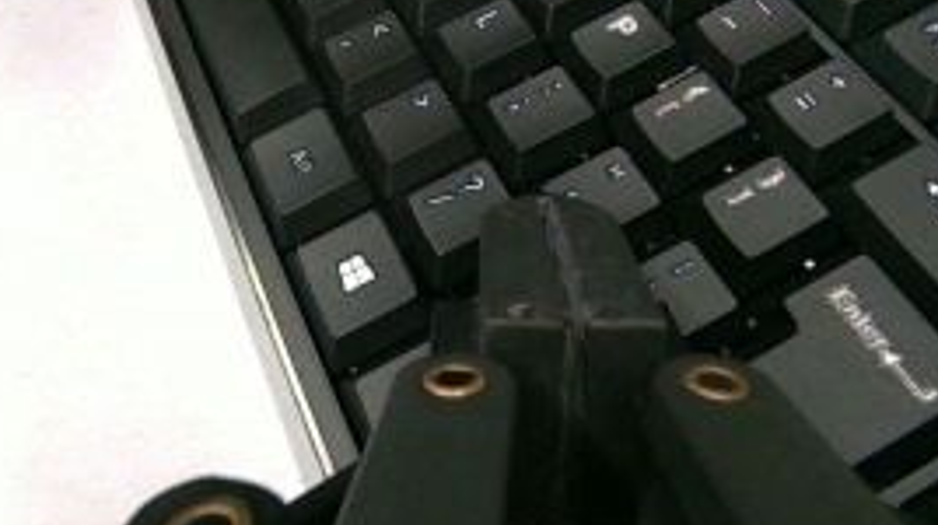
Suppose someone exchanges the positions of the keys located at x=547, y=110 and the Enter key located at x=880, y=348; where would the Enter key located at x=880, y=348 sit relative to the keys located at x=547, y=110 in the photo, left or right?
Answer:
left
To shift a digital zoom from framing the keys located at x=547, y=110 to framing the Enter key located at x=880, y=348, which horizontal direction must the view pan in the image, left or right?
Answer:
right
